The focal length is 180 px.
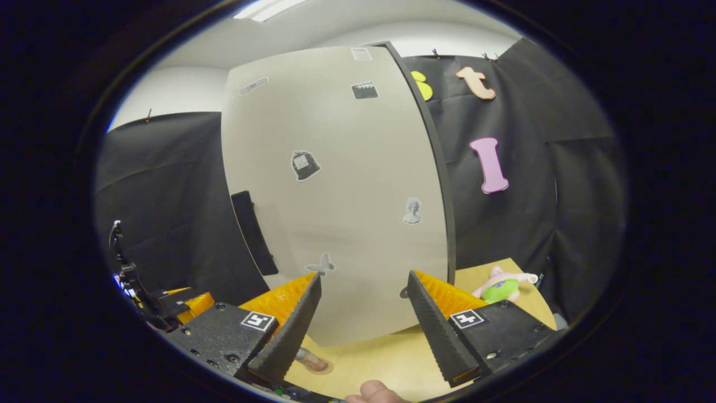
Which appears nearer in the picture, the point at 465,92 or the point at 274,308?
the point at 274,308

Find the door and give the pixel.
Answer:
[346, 190]

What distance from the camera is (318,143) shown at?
241 millimetres

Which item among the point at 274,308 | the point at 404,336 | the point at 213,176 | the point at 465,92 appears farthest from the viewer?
the point at 213,176

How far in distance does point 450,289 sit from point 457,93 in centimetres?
93.4

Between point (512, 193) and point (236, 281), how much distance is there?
56.26 inches

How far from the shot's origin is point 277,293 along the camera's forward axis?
0.332ft

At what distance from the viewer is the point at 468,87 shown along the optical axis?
0.568m

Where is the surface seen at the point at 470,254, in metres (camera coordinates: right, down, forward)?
(0.552, 0.280, 0.743)

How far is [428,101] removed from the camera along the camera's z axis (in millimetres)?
674

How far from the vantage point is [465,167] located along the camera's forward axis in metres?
0.685

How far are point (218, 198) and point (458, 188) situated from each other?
1190mm

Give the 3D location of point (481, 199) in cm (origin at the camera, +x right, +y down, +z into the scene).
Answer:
(55.2, -3.0, 68.0)

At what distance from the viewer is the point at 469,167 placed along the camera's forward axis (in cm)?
67.8

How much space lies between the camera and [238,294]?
2.196 ft

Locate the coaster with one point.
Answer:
(320, 367)

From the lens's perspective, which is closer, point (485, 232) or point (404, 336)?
point (404, 336)

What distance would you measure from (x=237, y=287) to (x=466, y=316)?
101.5cm

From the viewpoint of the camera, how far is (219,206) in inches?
28.90
